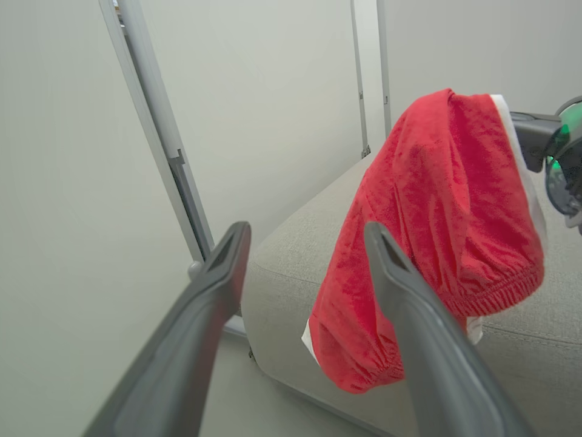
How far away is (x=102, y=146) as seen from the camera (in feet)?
1.808

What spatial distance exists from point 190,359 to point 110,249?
0.607 metres

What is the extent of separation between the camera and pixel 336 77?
1192mm

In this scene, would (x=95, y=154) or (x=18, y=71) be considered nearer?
(x=18, y=71)

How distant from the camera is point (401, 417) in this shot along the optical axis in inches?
15.02

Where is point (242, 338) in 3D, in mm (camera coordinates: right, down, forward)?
(-129, 321, 811)

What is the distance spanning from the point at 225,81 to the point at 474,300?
76.4 centimetres

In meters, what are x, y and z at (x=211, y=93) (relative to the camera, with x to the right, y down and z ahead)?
(-0.192, -0.304, 0.721)

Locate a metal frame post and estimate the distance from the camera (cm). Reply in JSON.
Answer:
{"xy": [158, 139], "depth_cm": 63.7}

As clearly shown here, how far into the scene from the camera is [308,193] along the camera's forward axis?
1.124 meters

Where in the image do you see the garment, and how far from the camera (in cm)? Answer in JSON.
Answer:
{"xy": [443, 212], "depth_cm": 14.3}

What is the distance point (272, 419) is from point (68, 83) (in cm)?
71.5

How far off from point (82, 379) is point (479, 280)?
26.98 inches

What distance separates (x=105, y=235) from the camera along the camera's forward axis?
1.880 feet

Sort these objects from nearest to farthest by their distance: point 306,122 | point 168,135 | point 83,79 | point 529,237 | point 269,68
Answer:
point 529,237
point 83,79
point 168,135
point 269,68
point 306,122

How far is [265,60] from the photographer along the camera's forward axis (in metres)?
0.851

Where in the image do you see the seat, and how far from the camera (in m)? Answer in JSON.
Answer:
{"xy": [564, 315], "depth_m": 0.267}

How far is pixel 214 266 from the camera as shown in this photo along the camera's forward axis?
86 mm

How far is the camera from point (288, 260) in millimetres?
475

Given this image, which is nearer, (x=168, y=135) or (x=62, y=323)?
(x=62, y=323)
